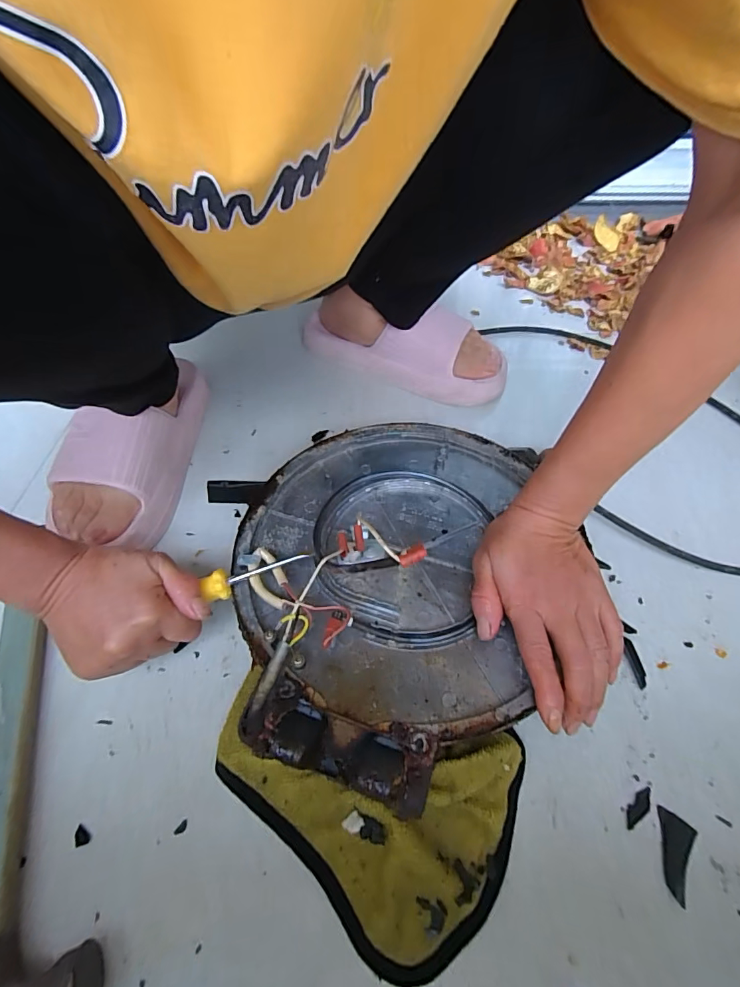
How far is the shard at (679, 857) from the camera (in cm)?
27.3
